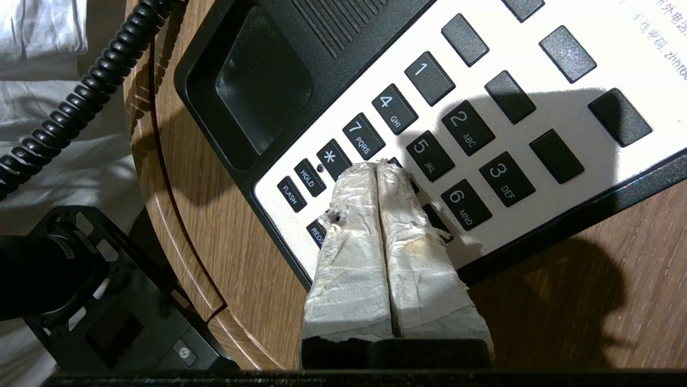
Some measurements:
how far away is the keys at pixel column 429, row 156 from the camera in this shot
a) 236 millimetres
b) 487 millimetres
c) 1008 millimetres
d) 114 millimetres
d
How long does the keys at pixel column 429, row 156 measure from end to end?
15 millimetres.
